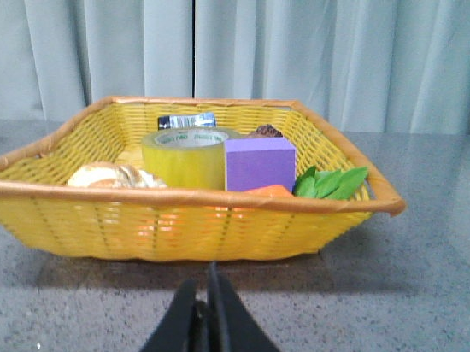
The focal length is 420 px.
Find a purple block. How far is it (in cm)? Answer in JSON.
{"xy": [260, 165], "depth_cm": 36.1}
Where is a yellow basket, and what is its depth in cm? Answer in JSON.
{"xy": [175, 225], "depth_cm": 27.0}
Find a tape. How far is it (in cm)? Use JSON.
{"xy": [184, 157], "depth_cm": 41.3}
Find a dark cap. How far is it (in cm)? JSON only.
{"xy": [164, 122], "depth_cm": 56.7}
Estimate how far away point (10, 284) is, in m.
0.30
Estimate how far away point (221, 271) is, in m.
0.32
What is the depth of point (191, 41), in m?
0.71
